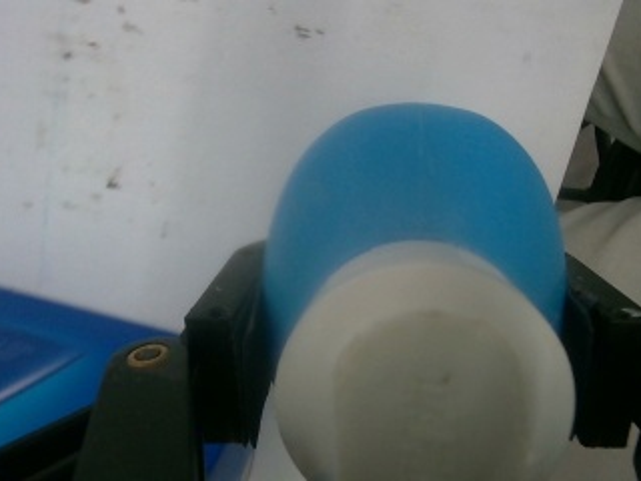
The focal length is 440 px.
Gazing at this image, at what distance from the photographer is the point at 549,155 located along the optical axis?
0.773 feet

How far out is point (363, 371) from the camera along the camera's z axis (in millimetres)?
60

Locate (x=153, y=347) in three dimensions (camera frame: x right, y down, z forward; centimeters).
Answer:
(-2.8, 1.8, 7.5)

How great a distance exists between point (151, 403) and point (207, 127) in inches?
8.65

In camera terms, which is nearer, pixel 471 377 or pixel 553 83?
pixel 471 377

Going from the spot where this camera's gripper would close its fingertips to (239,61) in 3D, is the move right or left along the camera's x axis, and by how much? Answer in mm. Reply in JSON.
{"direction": "left", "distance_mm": 64}

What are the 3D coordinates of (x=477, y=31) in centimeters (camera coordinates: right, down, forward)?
(8.5, -11.3, 22.8)

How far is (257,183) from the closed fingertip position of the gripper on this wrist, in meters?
0.16

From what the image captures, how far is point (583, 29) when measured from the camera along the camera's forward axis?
0.723 ft

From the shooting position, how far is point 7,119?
10.81 inches

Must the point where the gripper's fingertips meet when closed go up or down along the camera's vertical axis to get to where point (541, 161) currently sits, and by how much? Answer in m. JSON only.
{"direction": "up", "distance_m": 0.053}

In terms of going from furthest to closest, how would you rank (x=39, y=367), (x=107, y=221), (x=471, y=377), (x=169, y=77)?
(x=107, y=221)
(x=169, y=77)
(x=39, y=367)
(x=471, y=377)

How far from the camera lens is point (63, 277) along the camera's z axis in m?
0.29

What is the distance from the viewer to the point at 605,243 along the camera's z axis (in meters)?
0.38

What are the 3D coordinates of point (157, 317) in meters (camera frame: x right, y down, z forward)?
(-0.104, 0.050, 0.288)

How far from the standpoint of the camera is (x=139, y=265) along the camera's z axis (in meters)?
0.28

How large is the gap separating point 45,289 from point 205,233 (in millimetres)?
116

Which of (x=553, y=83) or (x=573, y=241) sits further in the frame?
(x=573, y=241)

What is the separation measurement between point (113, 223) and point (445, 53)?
22.1 cm

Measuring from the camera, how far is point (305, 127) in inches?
9.88

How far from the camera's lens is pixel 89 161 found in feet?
0.90

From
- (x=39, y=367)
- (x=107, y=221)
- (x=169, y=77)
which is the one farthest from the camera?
(x=107, y=221)

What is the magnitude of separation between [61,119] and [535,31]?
0.28m

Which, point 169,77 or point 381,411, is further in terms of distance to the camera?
point 169,77

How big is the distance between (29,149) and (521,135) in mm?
292

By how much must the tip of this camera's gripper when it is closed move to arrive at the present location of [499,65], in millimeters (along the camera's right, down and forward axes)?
(79, -104, 118)

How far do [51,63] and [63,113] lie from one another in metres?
0.03
